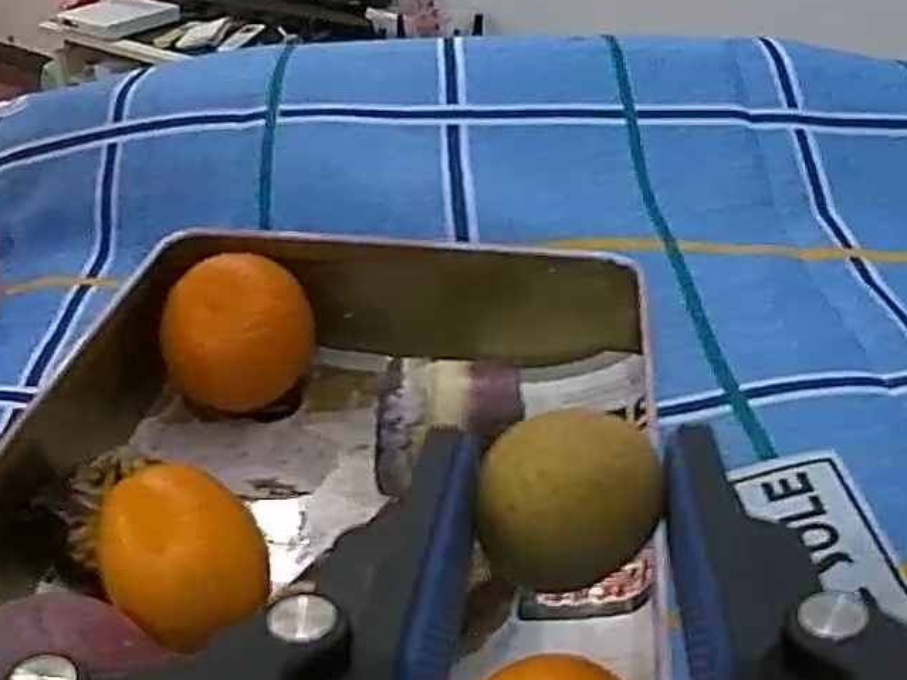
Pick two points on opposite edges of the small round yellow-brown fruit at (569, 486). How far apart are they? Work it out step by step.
Actual span ≈ 2.5 cm
Opposite edges: (569, 409), (569, 591)
Span in the image = 591 − 409 = 182 px
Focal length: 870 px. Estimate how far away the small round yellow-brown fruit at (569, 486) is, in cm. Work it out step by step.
Depth = focal length × actual span ÷ span in the image = 870 × 2.5 ÷ 182 = 12.0 cm
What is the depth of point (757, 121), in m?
0.39
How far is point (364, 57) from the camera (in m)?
0.39
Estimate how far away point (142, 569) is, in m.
0.15
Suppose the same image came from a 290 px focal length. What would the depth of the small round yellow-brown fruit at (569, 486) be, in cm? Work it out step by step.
Depth = focal length × actual span ÷ span in the image = 290 × 2.5 ÷ 182 = 4.0 cm
